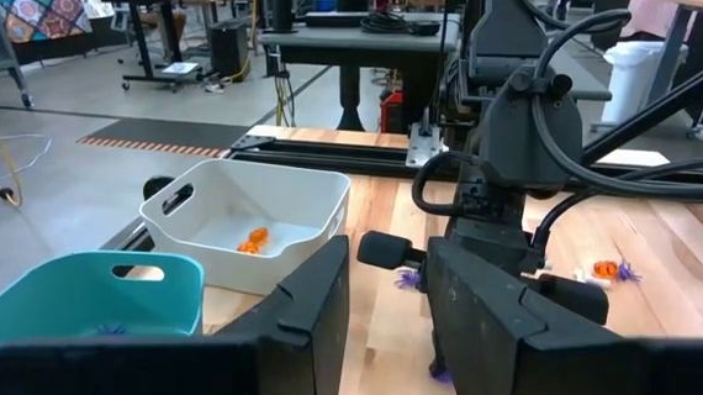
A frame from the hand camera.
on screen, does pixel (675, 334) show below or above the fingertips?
below
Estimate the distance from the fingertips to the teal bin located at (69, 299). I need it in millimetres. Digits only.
351
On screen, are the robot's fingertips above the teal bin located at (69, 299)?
yes
